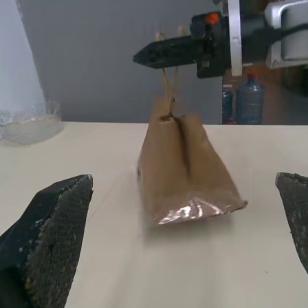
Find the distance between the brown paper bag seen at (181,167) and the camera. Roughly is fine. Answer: It's 13 in away.
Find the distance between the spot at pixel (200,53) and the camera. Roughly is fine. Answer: It's 10 in away.
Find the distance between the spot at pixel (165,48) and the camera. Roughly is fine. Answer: It's 11 in away.
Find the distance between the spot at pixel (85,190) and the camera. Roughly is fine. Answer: It's 4 in away.
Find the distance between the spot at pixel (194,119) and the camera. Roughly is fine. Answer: It's 13 in away.
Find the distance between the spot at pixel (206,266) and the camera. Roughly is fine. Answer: It's 12 in away.
